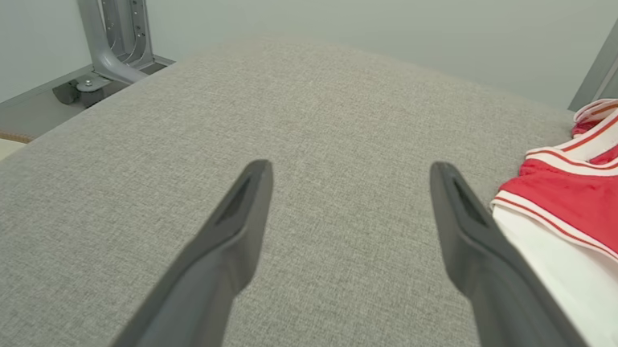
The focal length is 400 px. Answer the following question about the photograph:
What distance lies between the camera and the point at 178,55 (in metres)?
0.98

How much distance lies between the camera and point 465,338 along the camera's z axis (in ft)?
0.65

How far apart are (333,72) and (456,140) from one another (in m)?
0.15

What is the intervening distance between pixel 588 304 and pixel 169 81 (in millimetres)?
376

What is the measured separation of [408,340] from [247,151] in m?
0.17

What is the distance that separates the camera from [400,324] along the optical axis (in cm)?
20.1

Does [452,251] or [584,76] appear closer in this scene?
[452,251]

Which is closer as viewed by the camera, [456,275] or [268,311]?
[456,275]

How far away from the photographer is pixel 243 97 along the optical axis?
35.3 cm

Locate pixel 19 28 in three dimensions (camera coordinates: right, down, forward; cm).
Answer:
(-53.4, -26.8, 73.1)

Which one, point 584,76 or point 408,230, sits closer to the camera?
point 408,230

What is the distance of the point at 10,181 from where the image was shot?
0.877 ft

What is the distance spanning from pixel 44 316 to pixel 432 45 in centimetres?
71.1

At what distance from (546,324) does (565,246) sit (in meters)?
0.21

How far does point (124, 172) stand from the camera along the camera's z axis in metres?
0.27

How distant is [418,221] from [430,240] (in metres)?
0.02

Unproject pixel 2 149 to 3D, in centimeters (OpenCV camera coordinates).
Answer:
(-46.9, -3.8, 61.7)

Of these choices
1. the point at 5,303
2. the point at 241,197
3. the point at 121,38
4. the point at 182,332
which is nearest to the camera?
the point at 182,332

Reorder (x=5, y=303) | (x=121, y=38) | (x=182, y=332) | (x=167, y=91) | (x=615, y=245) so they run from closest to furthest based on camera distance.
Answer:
(x=182, y=332), (x=5, y=303), (x=615, y=245), (x=167, y=91), (x=121, y=38)

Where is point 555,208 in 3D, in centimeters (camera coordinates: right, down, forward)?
(16.5, 2.4, 25.1)

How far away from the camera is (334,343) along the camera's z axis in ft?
0.64

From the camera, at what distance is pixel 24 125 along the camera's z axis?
83.7cm

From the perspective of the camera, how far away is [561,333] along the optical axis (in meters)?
0.06
